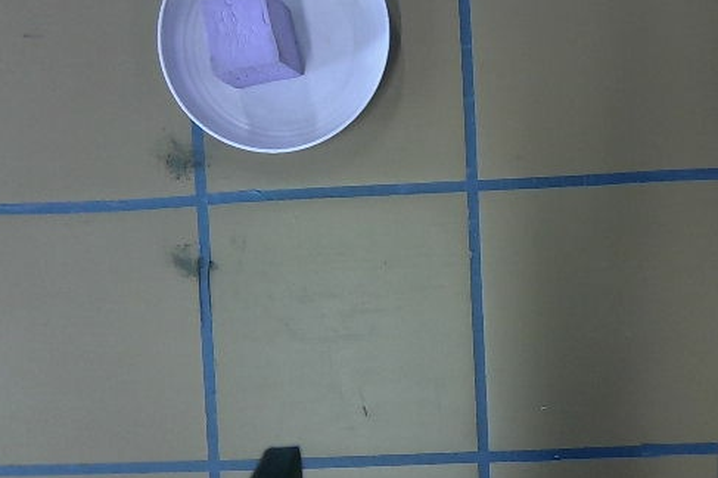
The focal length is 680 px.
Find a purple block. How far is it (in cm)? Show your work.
Location: (249, 28)
Endpoints: (209, 45), (294, 28)
Apparent span = sqrt((294 - 209)^2 + (45 - 28)^2) = 87 px
Real span: about 7.4 cm
Depth = focal length * real span / apparent span = 680 * 7.4 / 87 = 57.8 cm
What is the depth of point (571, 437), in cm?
59.5
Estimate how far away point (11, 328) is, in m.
0.614
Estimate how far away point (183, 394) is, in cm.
60.8
